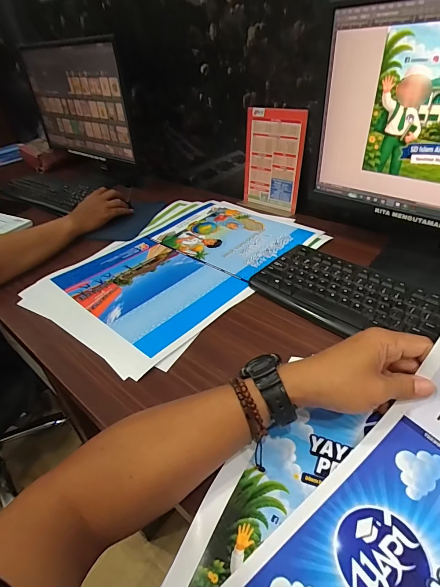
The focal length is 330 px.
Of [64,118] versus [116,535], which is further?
[64,118]

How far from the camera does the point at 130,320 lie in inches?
19.87

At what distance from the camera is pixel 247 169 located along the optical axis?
82.2cm

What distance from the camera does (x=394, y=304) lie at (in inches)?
18.34

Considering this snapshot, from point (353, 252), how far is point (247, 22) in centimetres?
50.9

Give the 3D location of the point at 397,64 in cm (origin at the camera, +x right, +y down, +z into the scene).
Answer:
(24.5, -31.6, 45.6)

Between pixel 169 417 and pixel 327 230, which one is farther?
pixel 327 230

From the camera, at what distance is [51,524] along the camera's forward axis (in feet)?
0.812

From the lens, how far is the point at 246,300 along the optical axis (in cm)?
52.4

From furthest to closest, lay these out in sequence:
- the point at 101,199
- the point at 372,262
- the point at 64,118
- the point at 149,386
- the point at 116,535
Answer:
the point at 64,118
the point at 101,199
the point at 372,262
the point at 149,386
the point at 116,535

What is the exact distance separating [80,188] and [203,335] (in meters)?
0.749

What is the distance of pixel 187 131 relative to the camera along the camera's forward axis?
36.12 inches

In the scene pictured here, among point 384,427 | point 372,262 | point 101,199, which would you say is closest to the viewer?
point 384,427

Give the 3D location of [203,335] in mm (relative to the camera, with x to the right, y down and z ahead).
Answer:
(-24, 60, 474)

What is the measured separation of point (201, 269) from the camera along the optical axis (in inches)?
23.93

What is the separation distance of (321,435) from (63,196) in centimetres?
105.5

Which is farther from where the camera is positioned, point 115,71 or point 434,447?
point 115,71

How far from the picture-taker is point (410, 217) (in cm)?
53.6

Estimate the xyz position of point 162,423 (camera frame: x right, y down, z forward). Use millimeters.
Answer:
(-50, 114, 289)

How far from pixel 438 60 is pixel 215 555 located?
1.993 ft

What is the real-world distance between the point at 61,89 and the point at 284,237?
2.702 ft

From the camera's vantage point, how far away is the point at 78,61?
0.877 metres

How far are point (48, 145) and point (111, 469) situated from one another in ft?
4.266
